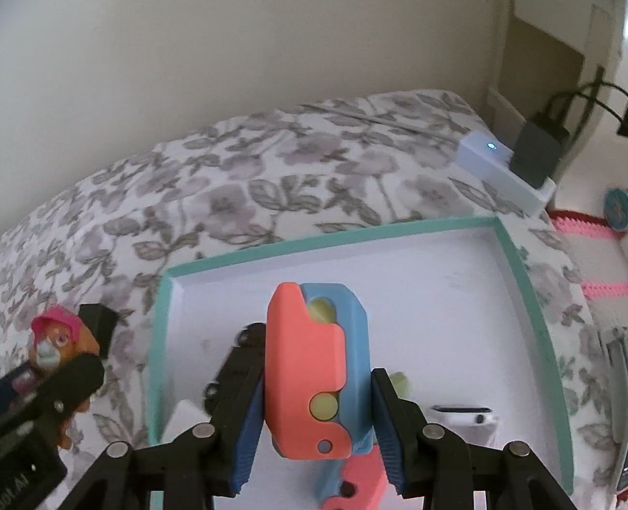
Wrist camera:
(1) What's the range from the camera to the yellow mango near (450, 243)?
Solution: Not found.
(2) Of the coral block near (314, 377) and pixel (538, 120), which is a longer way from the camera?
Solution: Pixel (538, 120).
